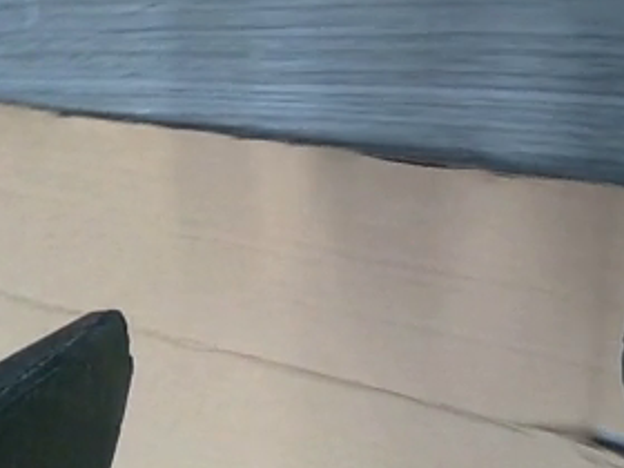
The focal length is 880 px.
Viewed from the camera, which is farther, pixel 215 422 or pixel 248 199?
pixel 215 422

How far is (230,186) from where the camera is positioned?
22.1 centimetres

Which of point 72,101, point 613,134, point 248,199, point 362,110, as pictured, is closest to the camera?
point 613,134

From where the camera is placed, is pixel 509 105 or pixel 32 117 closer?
pixel 509 105

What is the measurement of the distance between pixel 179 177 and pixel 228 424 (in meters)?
0.069

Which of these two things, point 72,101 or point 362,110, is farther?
point 72,101

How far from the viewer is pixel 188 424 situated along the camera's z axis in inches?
9.90

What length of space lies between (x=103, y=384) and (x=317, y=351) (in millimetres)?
87

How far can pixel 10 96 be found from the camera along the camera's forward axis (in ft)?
0.830

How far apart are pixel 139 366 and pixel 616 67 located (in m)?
0.157

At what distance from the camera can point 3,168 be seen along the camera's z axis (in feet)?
0.860

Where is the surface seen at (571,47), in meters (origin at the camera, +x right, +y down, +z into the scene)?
(0.051, -0.037, 0.169)

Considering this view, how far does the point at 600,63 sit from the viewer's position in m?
0.167

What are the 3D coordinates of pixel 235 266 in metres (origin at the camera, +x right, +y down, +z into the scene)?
(-0.019, 0.008, 0.227)

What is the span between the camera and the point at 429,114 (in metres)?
0.189

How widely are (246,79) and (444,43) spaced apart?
52 millimetres

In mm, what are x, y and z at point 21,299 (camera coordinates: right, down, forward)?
(-88, 20, 274)

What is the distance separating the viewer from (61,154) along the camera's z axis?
249 mm

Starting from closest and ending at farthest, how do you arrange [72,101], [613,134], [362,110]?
[613,134] < [362,110] < [72,101]

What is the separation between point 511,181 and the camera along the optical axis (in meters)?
0.183

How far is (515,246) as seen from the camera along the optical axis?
7.34 inches

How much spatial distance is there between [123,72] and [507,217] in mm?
107

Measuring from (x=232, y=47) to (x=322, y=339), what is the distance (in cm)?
7.4
